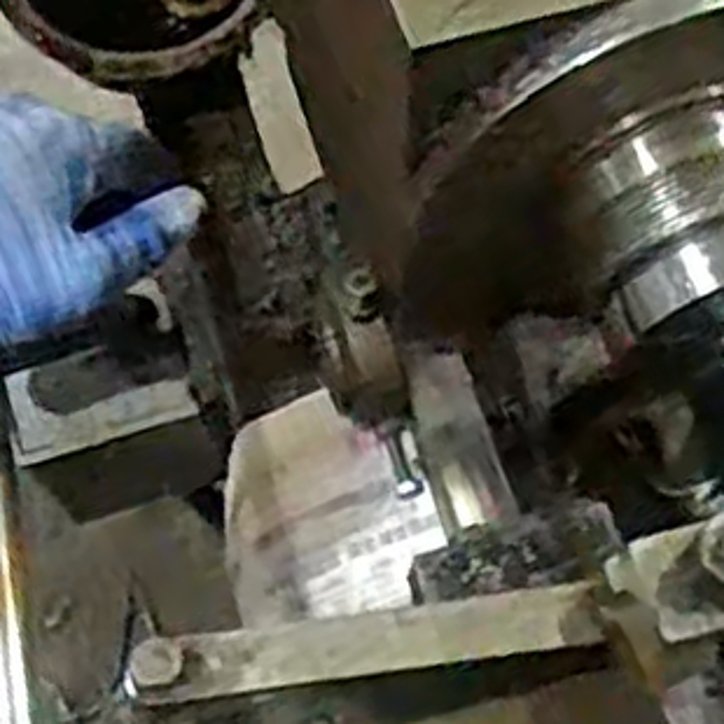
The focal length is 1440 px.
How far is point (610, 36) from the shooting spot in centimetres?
35.5

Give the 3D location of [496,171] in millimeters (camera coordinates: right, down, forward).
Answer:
(36, -51, 387)

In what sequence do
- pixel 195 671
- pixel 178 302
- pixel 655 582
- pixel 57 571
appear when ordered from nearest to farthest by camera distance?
pixel 655 582 → pixel 195 671 → pixel 178 302 → pixel 57 571

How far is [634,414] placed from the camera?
0.534 metres

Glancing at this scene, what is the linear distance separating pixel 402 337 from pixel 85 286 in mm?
112

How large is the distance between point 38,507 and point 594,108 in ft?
3.128

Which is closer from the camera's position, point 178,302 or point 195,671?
point 195,671

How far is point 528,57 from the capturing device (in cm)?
35.6

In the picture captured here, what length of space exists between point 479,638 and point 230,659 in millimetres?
71

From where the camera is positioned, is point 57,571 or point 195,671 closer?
point 195,671

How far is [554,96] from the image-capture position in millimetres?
364

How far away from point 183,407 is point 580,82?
1.195ft

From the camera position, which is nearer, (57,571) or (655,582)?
(655,582)

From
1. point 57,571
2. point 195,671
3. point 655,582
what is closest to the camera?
point 655,582

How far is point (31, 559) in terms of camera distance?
126.9 cm

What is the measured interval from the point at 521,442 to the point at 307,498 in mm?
111

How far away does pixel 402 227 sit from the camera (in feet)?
1.323

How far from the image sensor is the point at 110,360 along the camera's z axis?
69.6cm

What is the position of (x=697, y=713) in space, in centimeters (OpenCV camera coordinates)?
(8.6, 9.1, 37.5)

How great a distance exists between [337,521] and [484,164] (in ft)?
0.795

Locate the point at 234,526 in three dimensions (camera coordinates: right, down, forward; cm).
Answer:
(-5.6, 7.2, 63.1)

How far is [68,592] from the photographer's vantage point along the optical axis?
128.5 cm

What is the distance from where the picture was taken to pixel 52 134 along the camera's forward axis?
0.447m
